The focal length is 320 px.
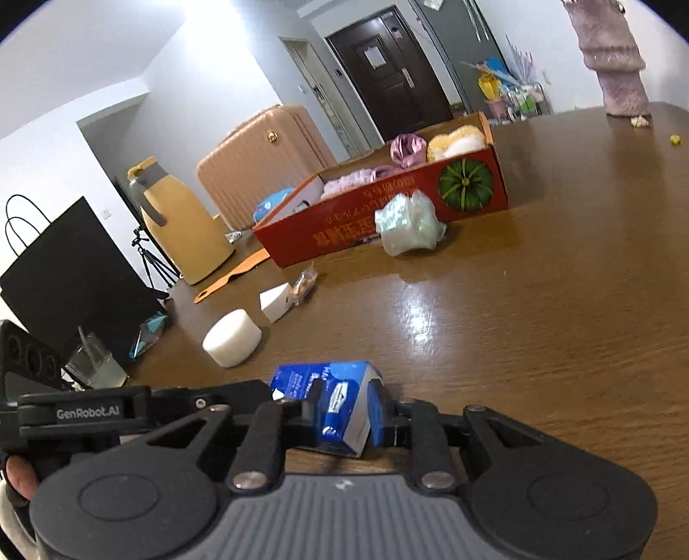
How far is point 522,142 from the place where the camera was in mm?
411

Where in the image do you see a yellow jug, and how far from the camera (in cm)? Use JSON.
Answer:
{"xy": [181, 228], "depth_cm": 60.0}

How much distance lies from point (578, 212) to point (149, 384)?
1.830ft

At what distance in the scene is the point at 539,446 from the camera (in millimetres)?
59

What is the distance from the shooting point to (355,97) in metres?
3.893

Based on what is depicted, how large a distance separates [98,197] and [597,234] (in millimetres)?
3196

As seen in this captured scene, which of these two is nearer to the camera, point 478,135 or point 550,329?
point 550,329

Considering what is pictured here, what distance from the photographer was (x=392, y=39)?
10.443ft

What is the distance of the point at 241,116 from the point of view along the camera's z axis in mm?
2495

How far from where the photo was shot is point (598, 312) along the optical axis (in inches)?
5.89

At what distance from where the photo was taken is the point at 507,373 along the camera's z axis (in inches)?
6.29

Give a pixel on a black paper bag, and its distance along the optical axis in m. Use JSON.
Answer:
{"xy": [73, 276], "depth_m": 0.431}

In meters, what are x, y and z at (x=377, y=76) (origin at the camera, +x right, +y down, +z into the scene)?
(0.449, -3.312, 3.628)

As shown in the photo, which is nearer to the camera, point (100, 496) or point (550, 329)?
point (100, 496)

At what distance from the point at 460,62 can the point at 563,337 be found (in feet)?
9.998

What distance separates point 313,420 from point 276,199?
567 millimetres

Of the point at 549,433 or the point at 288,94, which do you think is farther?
the point at 288,94

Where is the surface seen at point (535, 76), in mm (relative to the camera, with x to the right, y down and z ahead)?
(1166, -1448, 1309)

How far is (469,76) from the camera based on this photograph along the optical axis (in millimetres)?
2125

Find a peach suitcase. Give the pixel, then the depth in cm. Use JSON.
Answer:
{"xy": [263, 164], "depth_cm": 63.8}
